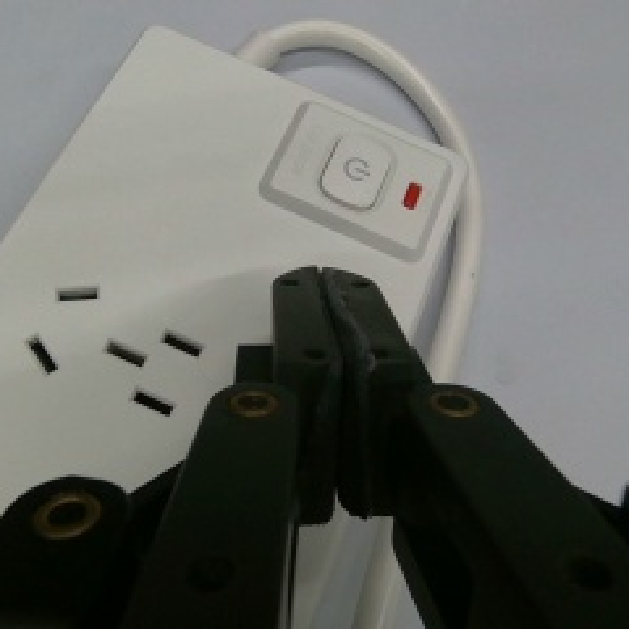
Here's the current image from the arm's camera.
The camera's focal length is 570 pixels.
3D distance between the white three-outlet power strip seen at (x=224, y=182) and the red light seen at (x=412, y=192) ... 4 centimeters
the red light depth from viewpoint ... 13 centimeters
